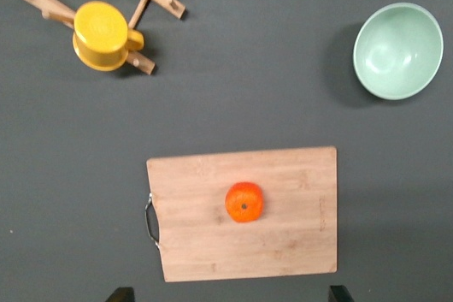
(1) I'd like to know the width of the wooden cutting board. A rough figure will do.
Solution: 33 cm
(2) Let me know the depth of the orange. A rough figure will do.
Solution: 54 cm
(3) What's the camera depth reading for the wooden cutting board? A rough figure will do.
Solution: 61 cm
